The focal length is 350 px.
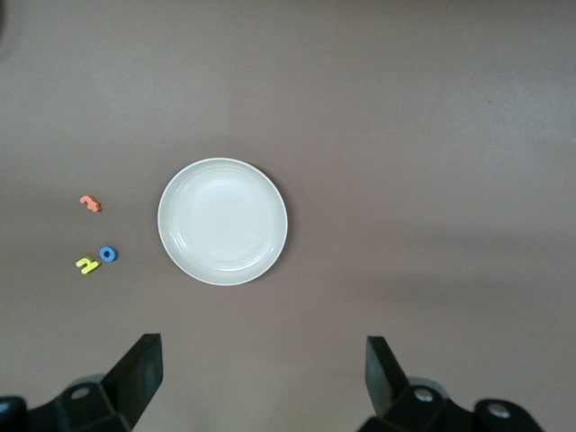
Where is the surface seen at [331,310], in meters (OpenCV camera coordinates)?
(0.068, 0.154, 0.573)

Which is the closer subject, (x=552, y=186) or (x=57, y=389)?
(x=552, y=186)

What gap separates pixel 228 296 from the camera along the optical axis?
0.579 m

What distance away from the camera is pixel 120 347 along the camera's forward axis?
2.009ft

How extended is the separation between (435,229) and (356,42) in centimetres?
29.9

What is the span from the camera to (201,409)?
2.062 ft

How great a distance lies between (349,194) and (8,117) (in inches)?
21.47

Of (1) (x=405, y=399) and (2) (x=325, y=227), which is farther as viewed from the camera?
(2) (x=325, y=227)

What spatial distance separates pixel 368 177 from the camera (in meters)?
0.526

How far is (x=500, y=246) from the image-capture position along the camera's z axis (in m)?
0.535

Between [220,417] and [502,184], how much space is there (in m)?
0.617

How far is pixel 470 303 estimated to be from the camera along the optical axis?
0.556 meters

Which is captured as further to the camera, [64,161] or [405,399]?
[64,161]

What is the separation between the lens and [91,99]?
1.729ft

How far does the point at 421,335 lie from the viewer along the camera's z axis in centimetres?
57.2

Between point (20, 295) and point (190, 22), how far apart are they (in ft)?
1.773

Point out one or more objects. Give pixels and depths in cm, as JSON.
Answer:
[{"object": "beige plate", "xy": [222, 221], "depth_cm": 55.0}]

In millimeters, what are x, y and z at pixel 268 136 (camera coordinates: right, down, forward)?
(-32, -122, 523)
